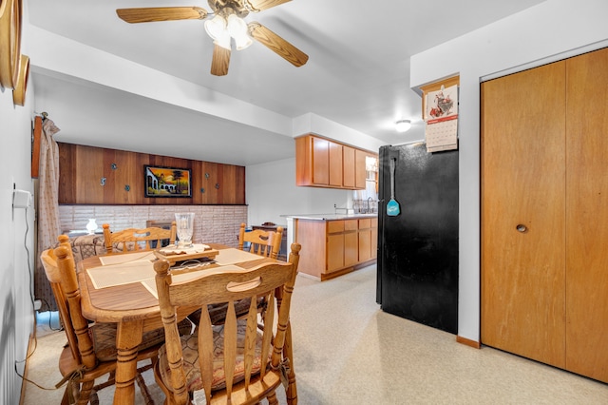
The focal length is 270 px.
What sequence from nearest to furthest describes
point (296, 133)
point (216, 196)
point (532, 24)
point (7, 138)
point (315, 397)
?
point (7, 138)
point (315, 397)
point (532, 24)
point (296, 133)
point (216, 196)

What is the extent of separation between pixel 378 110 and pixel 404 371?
2961mm

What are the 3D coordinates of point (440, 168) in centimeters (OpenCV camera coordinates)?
(113, -28, 221)

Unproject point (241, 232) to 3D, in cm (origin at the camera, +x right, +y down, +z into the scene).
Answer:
(-52, 25, 223)

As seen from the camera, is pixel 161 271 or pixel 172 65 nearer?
pixel 161 271

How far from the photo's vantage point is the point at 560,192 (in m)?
1.68

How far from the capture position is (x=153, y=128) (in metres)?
3.59

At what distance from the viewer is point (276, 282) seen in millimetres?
950

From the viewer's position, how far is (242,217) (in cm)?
677

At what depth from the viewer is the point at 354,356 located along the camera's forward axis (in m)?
1.87

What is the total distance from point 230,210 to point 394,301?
4.88 meters

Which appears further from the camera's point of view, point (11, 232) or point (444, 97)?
point (444, 97)

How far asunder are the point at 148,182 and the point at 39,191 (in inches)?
113

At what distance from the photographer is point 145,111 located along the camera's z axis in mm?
2898

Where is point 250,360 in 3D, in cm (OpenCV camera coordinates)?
(-19, 55, 92)

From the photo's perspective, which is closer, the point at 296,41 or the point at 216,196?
the point at 296,41

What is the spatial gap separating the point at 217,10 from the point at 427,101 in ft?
5.68

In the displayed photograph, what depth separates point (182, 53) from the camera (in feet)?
7.17

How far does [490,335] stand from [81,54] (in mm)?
3720

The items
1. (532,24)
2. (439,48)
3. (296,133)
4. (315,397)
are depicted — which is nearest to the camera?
(315,397)

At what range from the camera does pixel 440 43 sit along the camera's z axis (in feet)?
7.08

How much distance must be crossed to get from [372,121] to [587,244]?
2.88 meters

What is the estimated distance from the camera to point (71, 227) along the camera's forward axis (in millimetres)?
4434
